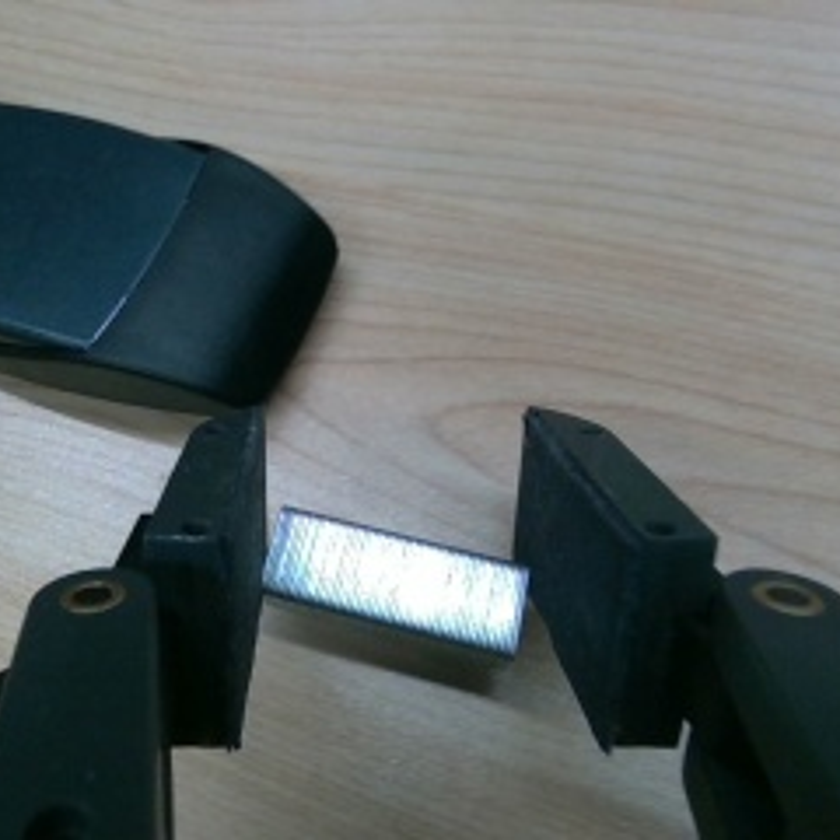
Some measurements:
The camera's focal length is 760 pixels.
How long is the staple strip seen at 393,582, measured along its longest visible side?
roughly 0.029m
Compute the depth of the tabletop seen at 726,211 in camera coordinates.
roughly 0.138m
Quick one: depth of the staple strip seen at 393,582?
roughly 0.087m
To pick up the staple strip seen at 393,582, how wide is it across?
roughly 0.010m
